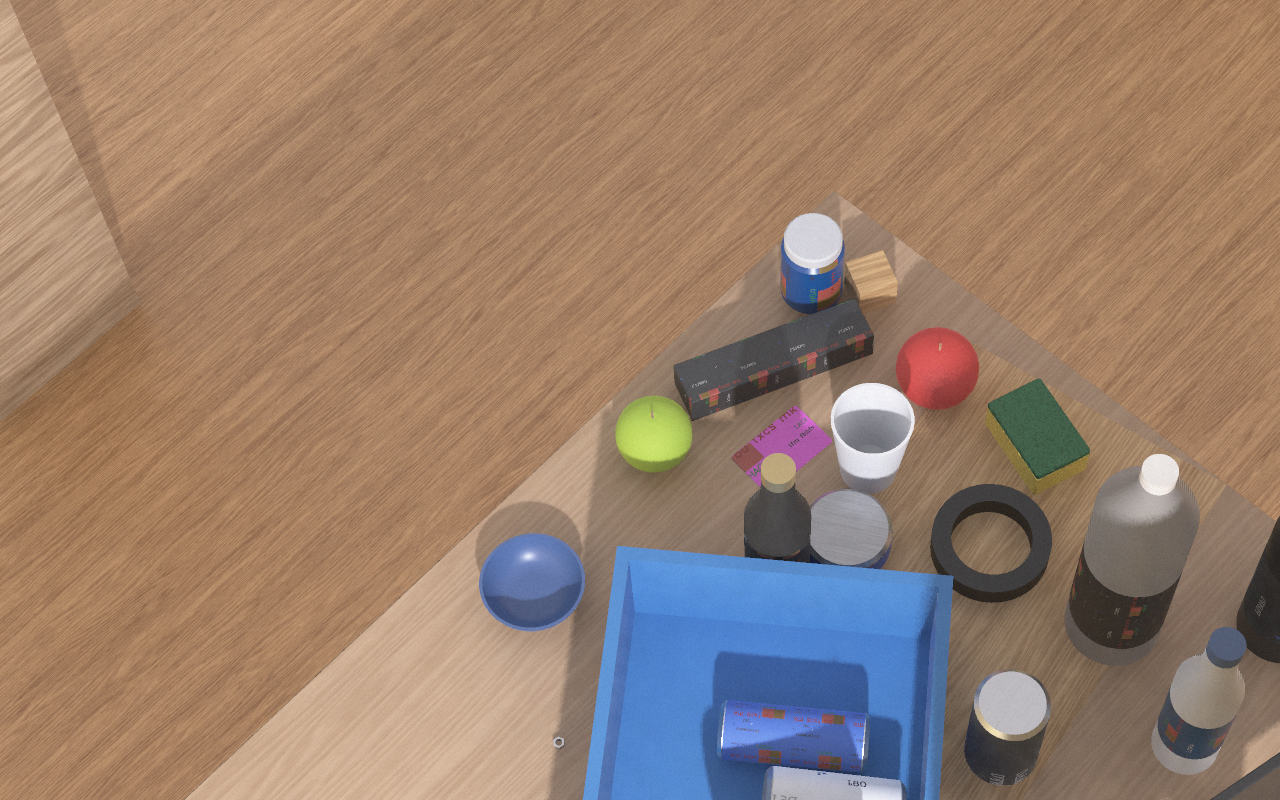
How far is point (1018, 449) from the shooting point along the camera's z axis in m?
2.316

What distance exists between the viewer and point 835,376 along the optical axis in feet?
7.897

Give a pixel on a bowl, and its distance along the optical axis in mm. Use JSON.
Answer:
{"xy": [532, 582], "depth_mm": 2311}

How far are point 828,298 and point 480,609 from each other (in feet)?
1.515

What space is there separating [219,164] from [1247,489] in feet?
4.883

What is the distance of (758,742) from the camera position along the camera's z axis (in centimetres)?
217.6

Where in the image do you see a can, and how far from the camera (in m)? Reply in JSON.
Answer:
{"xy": [850, 530], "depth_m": 2.288}

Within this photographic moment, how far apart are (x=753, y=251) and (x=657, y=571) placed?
1235 millimetres

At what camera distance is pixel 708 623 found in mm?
2284

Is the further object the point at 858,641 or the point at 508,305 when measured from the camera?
the point at 508,305

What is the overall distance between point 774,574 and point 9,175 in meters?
1.269

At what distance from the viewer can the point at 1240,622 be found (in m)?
2.247

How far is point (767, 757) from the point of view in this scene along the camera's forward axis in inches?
85.92

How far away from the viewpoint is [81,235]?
124.88 inches

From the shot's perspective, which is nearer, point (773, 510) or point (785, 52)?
point (773, 510)

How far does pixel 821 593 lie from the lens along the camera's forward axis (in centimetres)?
220.6

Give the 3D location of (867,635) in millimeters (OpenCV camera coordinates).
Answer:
(211, 218, 2271)

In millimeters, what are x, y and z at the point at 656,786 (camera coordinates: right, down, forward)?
(15, 348, 2210)

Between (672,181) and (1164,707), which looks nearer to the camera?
(1164,707)
